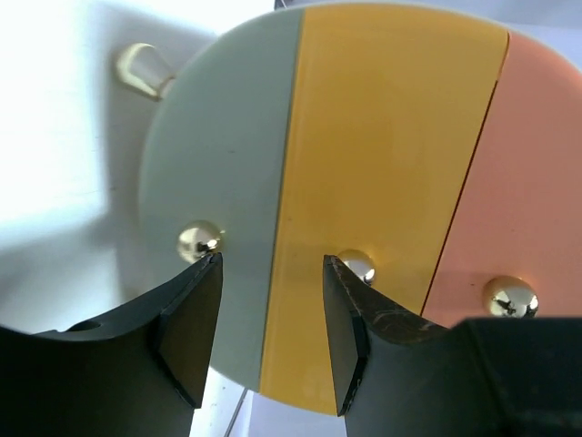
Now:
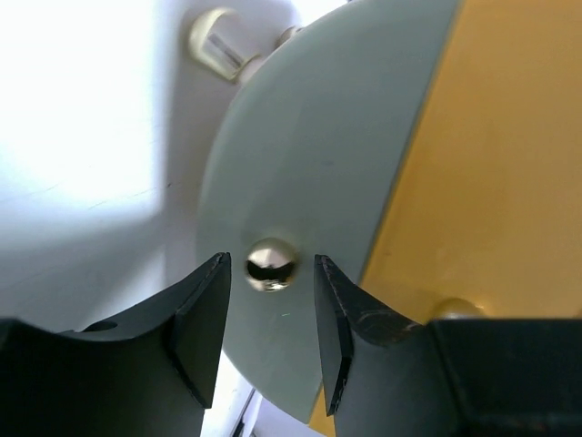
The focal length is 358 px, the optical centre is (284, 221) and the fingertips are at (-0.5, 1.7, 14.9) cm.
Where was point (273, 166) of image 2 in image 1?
[189, 158]
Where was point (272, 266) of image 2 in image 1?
[200, 243]
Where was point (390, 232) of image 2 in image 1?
[287, 201]
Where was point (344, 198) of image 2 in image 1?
[248, 178]
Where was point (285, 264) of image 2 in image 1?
[211, 239]
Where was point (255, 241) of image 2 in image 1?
[185, 225]
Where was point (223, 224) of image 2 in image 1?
[157, 212]
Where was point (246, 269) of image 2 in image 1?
[179, 247]
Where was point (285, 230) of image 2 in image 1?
[207, 212]
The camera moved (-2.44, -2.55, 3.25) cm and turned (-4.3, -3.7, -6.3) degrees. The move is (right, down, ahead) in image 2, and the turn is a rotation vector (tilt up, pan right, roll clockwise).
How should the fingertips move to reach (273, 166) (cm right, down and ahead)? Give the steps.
Match in image 1: (189, 158)
Lens distortion: small
Without the rotation = (189, 158) rotated by (4.3, 3.7, 6.3) degrees = (221, 122)
Disparity in x = 221 - 273 = -52 px
Pixels from centre = 221 - 284 = -63 px
Depth = (focal length * move right - pixels from centre * move ahead) / disparity = (358 * (-2.44) - (-63) * 3.25) / (-52) = (-873.52 - (-204.75)) / (-52) = -668.77 / (-52) = 12.9 cm
Right of the camera = (x - centre x) * depth / focal length = (273 - 284) * 12.9 / 358 = -0.4 cm
Down from the camera = (y - centre y) * depth / focal length = (166 - 221) * 12.9 / 358 = -2.0 cm
Offset = (right, down, depth) - fingertips = (-0.4, -2.0, 12.9) - (-0.5, 1.7, 14.9) = (0.1, -3.7, -2.0) cm
Would closing now pinch that exact spot? no
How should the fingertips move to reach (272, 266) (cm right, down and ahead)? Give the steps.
Match in image 1: (200, 243)
Lens distortion: small
Without the rotation = (200, 243) rotated by (4.3, 3.7, 6.3) degrees = (224, 208)
Disparity in y = 208 - 266 = -58 px
Pixels from centre = 208 - 221 = -13 px
Depth = (focal length * move down - pixels from centre * move ahead) / disparity = (358 * (-2.55) - (-13) * 3.25) / (-58) = (-912.9 - (-42.25)) / (-58) = -870.65 / (-58) = 15.0 cm
Right of the camera = (x - centre x) * depth / focal length = (272 - 284) * 15.0 / 358 = -0.5 cm
Down from the camera = (y - centre y) * depth / focal length = (266 - 221) * 15.0 / 358 = 1.9 cm
Offset = (right, down, depth) - fingertips = (-0.5, 1.9, 15.0) - (-0.5, 1.7, 14.9) = (0.0, 0.2, 0.1) cm
Would closing now pinch that exact spot? yes
